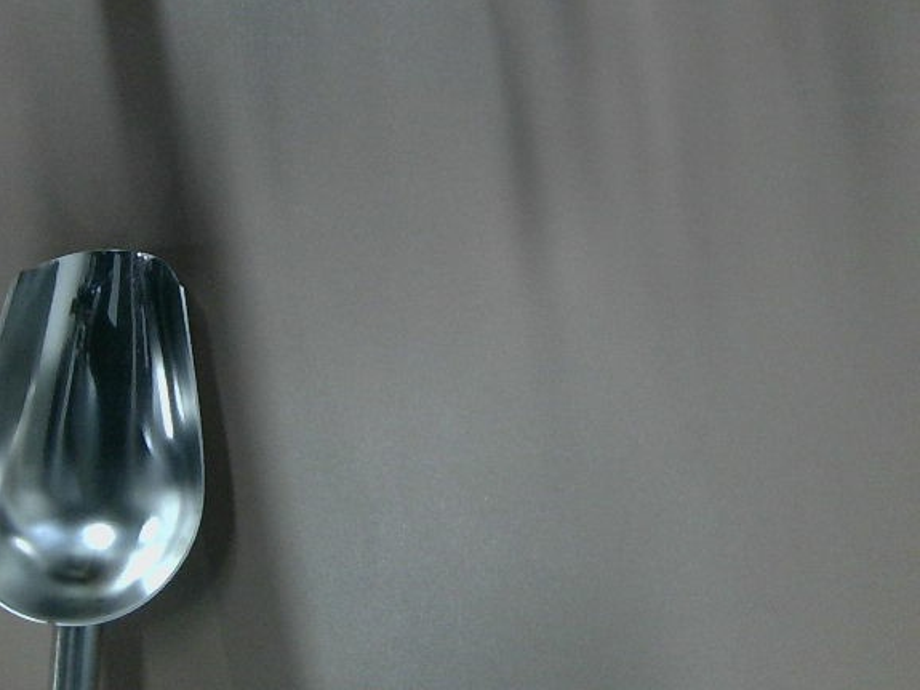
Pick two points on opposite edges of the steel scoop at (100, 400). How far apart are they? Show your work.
Actual size ≈ 14.9 cm
Endpoints: (50, 622), (134, 253)
Size in pixels = √((134 − 50)² + (622 − 253)²) = 378 px
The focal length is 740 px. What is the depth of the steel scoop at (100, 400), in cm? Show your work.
Distance = focal length × actual size / size in pixels = 740 × 14.9 / 378 = 29.2 cm
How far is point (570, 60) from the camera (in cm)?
32.1
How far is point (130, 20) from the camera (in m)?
0.31
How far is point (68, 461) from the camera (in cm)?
29.7
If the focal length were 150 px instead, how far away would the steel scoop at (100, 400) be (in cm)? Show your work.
Distance = focal length × actual size / size in pixels = 150 × 14.9 / 378 = 5.9 cm
